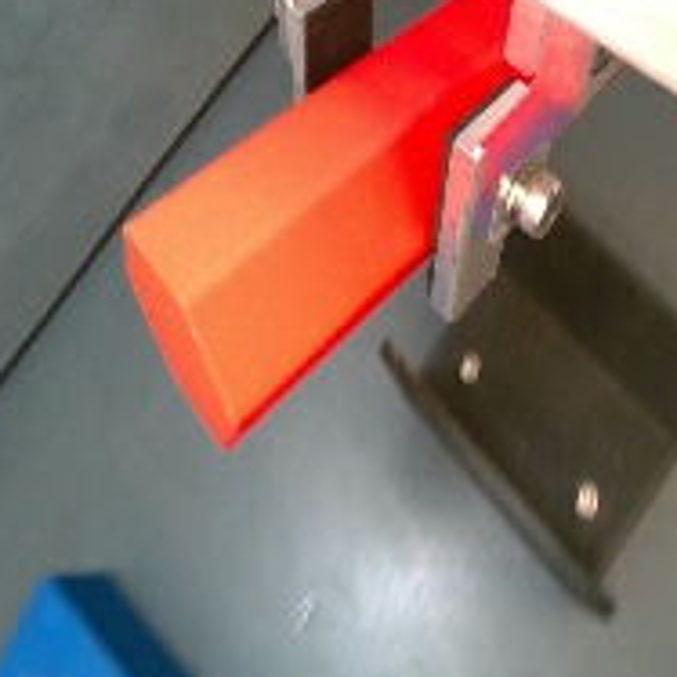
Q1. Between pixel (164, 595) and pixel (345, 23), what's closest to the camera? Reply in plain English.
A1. In the depth comparison of pixel (164, 595) and pixel (345, 23), the closer one is pixel (345, 23).

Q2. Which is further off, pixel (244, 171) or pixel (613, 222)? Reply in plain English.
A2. Of pixel (244, 171) and pixel (613, 222), the one with the larger depth is pixel (613, 222).

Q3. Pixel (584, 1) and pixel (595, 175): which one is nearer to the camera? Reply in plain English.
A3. Between pixel (584, 1) and pixel (595, 175), the one closer to the camera is pixel (584, 1).

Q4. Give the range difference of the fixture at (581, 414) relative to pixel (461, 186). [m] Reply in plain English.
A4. The additional distance from the camera to the fixture at (581, 414), beyond pixel (461, 186), is 0.171 metres.

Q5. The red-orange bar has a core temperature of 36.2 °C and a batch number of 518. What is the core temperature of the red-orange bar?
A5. The core temperature of the red-orange bar is 36.2 °C.

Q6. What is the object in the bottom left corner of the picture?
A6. A blue block, partly in view

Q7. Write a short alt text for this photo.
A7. A bright red-orange bar with flat sides is seen close up above a smooth grey surface.

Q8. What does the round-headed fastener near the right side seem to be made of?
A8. Shiny metal

